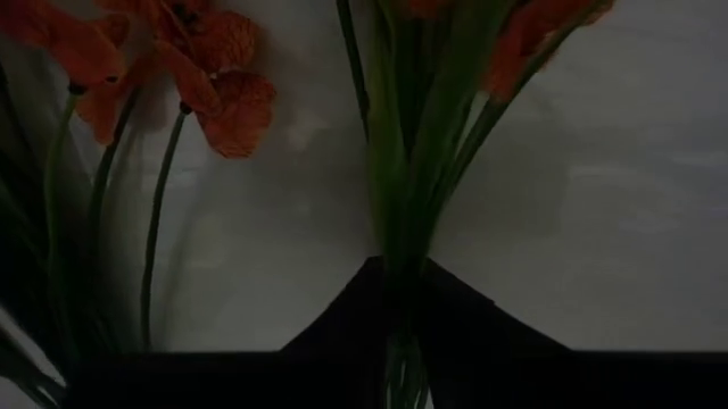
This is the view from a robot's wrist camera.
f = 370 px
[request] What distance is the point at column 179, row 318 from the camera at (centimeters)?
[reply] 13.5 centimetres
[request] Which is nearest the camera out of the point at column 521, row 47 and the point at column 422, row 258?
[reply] the point at column 521, row 47
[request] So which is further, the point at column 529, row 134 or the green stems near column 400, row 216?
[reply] the point at column 529, row 134
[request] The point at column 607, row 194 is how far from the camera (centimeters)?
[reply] 11.7 centimetres
